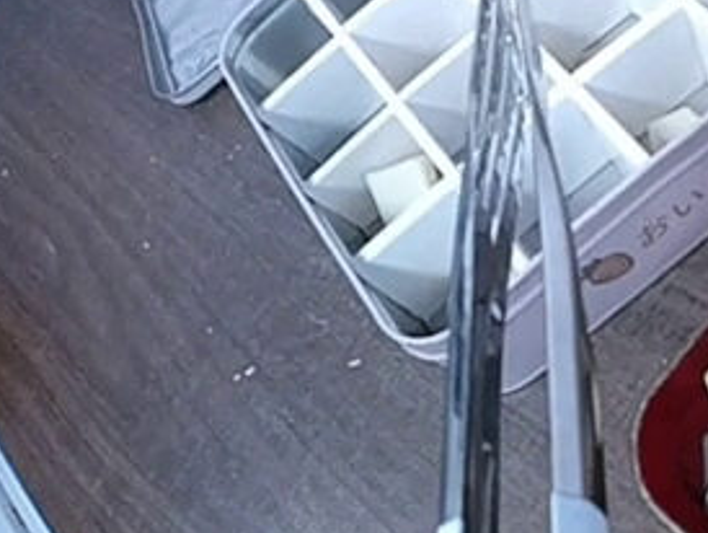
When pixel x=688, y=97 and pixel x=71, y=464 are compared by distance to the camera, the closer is pixel x=688, y=97.
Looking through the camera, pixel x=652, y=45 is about 25.7 centimeters away.
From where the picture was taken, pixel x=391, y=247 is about 27.7 centimeters away.
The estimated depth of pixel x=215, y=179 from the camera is 40.7 centimeters.
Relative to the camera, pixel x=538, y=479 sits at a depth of 27.2 centimeters.
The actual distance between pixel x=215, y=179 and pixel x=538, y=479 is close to 21.3 centimeters.
